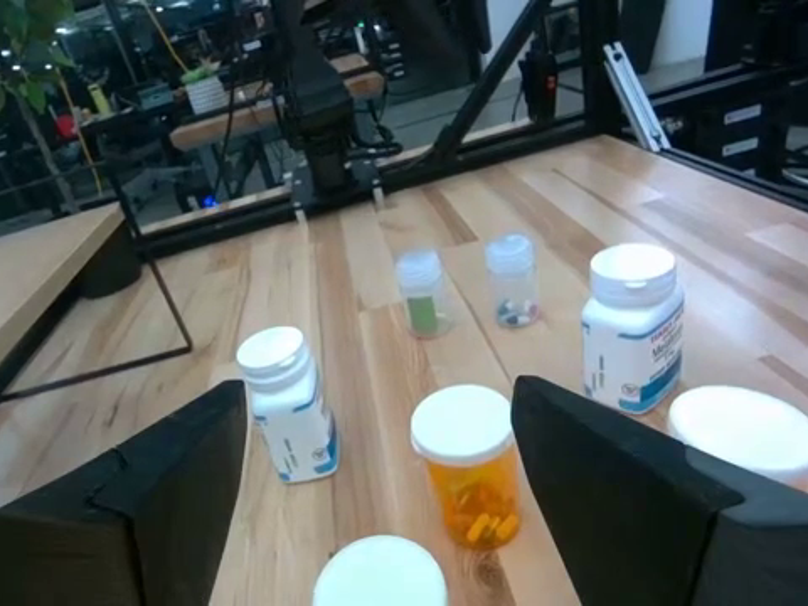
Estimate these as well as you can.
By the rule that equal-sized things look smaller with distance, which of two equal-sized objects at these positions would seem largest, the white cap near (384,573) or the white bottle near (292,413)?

the white cap

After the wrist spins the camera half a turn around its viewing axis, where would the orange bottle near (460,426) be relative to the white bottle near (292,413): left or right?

left

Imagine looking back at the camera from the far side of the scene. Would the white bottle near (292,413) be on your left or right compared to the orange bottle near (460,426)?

right

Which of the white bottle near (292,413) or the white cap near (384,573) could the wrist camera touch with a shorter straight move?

the white cap

